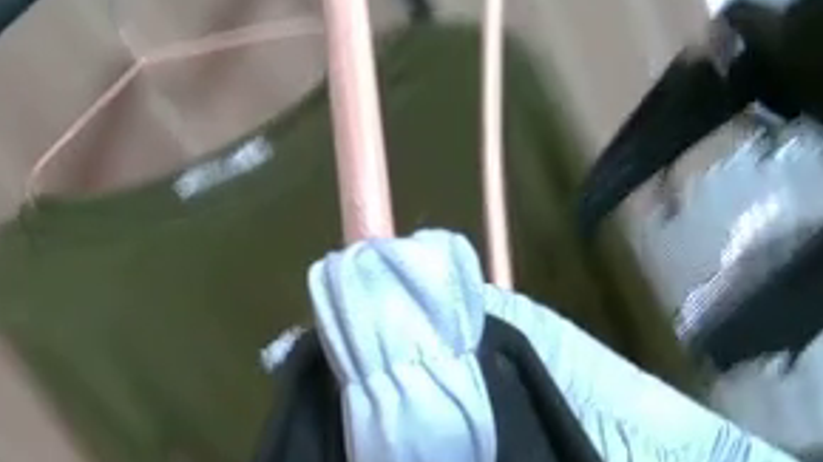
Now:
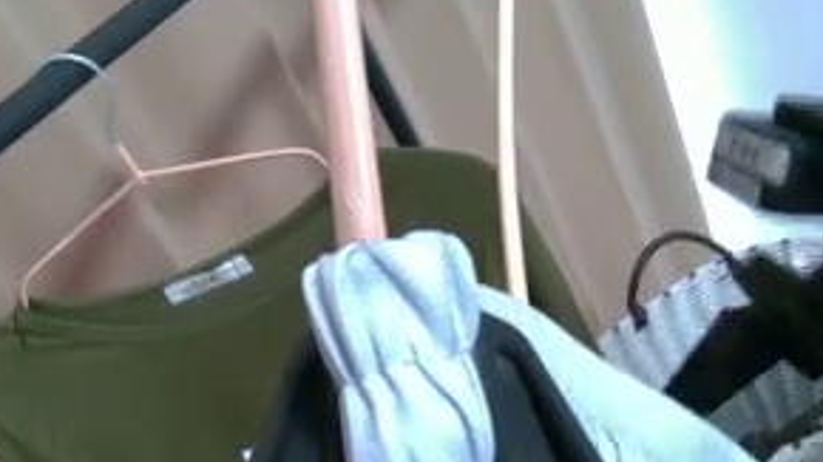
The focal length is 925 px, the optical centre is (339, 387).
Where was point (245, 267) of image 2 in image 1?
[259, 157]
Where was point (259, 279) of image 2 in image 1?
[273, 170]
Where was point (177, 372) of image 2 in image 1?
[193, 267]
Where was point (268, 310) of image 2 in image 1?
[284, 201]
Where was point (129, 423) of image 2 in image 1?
[146, 321]
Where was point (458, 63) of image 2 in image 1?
out of view
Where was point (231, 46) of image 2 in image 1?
out of view
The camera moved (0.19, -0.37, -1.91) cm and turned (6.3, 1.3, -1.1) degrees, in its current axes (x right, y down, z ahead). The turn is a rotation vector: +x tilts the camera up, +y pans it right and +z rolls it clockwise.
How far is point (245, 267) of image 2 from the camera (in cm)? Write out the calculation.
Match in image 1: (259, 157)
Lens distortion: small
With the camera's turn undone = (259, 157) rotated by (-6.3, -1.3, 1.1) degrees = (243, 261)
Disparity in y = 261 - 267 = -6 px, too small to triangulate
Depth by eye ~ 52.1 cm
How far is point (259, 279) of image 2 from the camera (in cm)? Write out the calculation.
Match in image 1: (273, 170)
Lens distortion: small
With the camera's turn undone = (273, 170) rotated by (-6.3, -1.3, 1.1) degrees = (256, 273)
Disparity in y = 273 - 279 = -6 px, too small to triangulate
Depth by eye ~ 52.3 cm
